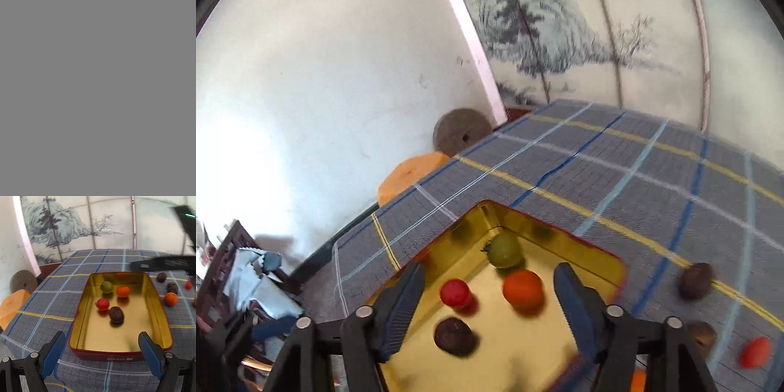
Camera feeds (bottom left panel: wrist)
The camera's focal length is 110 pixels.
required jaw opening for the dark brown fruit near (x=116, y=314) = 3 cm.
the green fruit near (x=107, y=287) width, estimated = 4 cm.
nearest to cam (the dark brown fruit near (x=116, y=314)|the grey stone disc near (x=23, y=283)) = The dark brown fruit.
